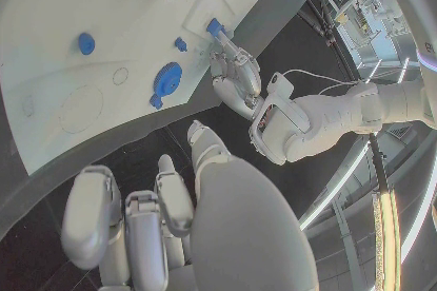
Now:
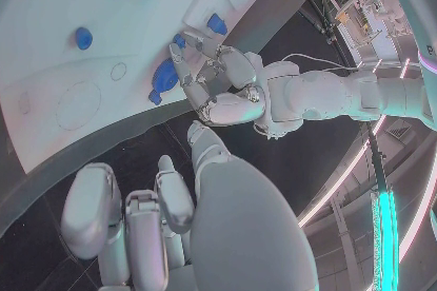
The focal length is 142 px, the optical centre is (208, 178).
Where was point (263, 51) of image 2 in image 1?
[263, 54]
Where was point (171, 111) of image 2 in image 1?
[171, 115]
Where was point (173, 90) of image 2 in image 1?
[174, 94]
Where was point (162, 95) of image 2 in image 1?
[163, 99]
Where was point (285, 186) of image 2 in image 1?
[286, 188]
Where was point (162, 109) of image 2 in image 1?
[163, 113]
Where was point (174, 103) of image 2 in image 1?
[174, 107]
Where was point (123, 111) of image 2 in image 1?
[125, 115]
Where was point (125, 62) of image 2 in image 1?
[127, 67]
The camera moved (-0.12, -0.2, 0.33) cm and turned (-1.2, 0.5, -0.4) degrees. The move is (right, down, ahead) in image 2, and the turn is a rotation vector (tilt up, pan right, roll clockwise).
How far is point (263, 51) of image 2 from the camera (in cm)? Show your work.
In image 1: (263, 54)
Lens distortion: too large to triangulate
Estimated depth ≈ 54.8 cm
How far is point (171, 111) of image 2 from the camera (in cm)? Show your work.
In image 1: (171, 115)
Lens distortion: too large to triangulate
Estimated depth ≈ 39.2 cm
